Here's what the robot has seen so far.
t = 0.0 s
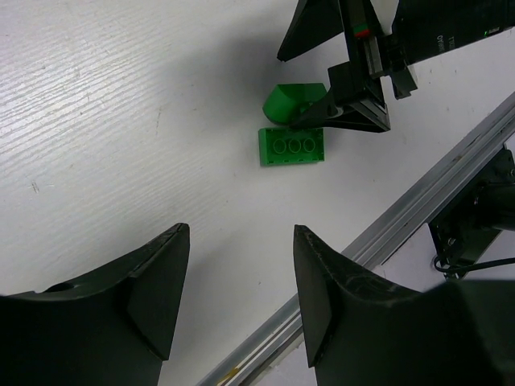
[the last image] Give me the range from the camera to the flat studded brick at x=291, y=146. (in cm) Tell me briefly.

Somewhere near 28.5 cm.

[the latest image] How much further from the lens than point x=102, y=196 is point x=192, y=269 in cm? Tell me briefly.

About 3.5 cm further away.

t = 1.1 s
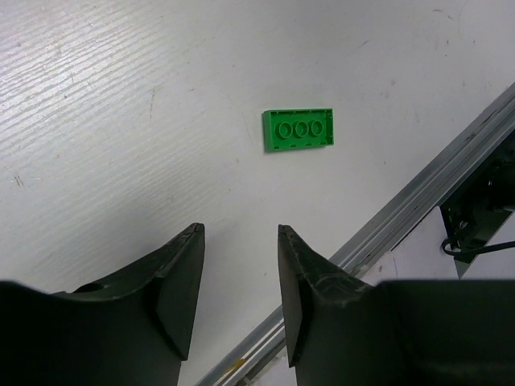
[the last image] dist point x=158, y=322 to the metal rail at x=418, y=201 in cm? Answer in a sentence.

That's roughly 36.0 cm.

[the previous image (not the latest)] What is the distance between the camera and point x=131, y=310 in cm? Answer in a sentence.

The camera is 7.9 cm from point x=131, y=310.

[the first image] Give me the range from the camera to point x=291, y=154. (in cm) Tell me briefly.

28.5 cm from the camera.

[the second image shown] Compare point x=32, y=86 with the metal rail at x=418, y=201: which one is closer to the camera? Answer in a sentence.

It's point x=32, y=86.

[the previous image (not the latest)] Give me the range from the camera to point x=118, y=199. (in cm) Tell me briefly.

Somewhere near 22.8 cm.

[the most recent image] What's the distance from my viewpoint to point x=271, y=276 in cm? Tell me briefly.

27.7 cm or so.

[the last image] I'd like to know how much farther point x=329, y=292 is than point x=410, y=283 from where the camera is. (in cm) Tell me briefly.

Around 3.7 cm, I think.

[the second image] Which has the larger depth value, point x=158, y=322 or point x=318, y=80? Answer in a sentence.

Point x=318, y=80, it's more distant.

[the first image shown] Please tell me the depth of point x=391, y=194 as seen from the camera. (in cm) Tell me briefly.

Roughly 36.2 cm from the viewpoint.

